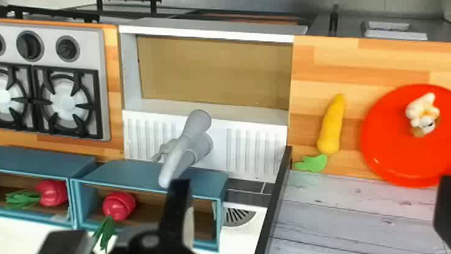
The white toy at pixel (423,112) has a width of 49 mm.
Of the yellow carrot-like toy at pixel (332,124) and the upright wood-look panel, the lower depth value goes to the upright wood-look panel.
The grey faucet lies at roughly 728 mm from the camera.
